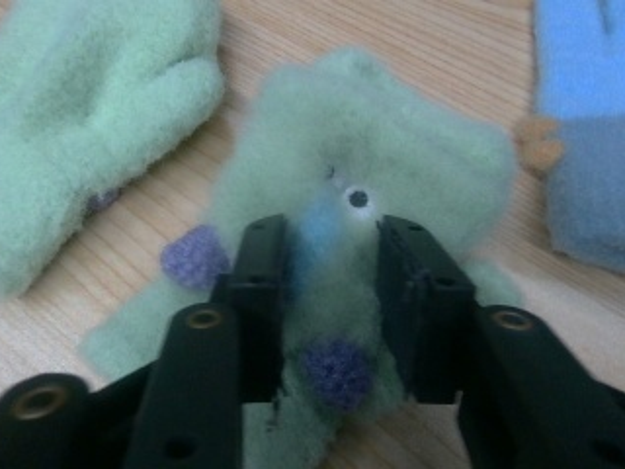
<question>Which is nearer in depth, the point at (249,180) or the point at (84,53)?</question>
<answer>the point at (249,180)</answer>
<question>From where this photo was taken, how far away is the point at (96,153)? [cm] Roughly is fine.</question>
<answer>11 centimeters</answer>
<question>Compared with the point at (133,358), is the point at (69,106) farther from the camera? Answer yes or no.</question>
<answer>yes</answer>
<question>Kindly provide the distance between the point at (69,178) and the point at (211,247). [cm] Roughly is fine.</question>
<answer>5 centimeters</answer>
<question>Tell me the distance from the camera to the point at (69,178). [cm] Roughly is fine.</question>
<answer>11 centimeters</answer>
<question>What is the depth value of the point at (211,247)? [cm] Roughly is fine.</question>
<answer>9 centimeters</answer>
